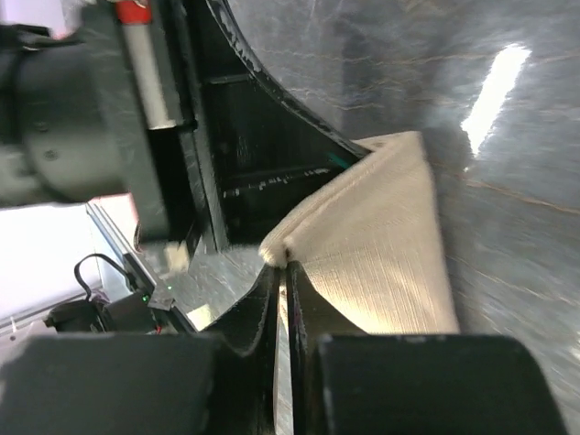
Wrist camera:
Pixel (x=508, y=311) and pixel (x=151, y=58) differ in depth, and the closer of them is pixel (x=151, y=58).
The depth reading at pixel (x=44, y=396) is 0.031 metres.
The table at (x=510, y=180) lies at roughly 0.132 metres from the camera.
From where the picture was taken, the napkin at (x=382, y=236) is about 0.148 metres away.
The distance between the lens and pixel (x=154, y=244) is 0.117 metres.
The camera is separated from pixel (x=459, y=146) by 0.142 metres.
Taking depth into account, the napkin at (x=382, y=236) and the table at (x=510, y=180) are 0.051 metres apart.
